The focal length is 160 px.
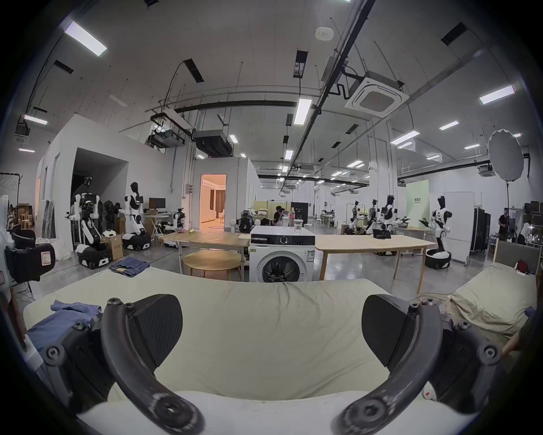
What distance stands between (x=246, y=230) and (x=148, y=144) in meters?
5.252

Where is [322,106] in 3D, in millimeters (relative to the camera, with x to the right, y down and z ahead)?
(2047, -4420, 5226)

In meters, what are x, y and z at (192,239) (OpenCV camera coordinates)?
(-0.795, 0.217, 1.487)

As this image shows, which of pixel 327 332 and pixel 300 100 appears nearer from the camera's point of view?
pixel 327 332

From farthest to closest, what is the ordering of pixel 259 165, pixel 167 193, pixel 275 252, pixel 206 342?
pixel 259 165 > pixel 167 193 > pixel 275 252 > pixel 206 342

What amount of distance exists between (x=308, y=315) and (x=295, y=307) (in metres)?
0.085

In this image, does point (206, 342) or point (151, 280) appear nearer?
point (206, 342)

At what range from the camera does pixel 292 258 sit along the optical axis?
1.393 metres

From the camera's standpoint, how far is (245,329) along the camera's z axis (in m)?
0.546

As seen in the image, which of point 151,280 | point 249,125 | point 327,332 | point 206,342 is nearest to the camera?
point 206,342

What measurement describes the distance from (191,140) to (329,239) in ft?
19.949

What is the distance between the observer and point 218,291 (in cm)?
85.2

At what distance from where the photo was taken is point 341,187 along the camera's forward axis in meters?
8.166

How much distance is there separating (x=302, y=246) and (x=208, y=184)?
21.236 feet

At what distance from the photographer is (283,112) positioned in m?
5.909

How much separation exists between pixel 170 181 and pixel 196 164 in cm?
138.1

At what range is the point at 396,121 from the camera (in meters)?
4.751

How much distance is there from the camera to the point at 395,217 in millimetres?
3337

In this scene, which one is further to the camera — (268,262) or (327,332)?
(268,262)

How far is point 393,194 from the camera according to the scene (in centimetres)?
531.4

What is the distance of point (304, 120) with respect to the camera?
3.699m

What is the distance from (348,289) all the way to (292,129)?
8.094 metres

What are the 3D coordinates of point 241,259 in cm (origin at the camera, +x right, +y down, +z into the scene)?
(-32.3, 45.5, 170.3)
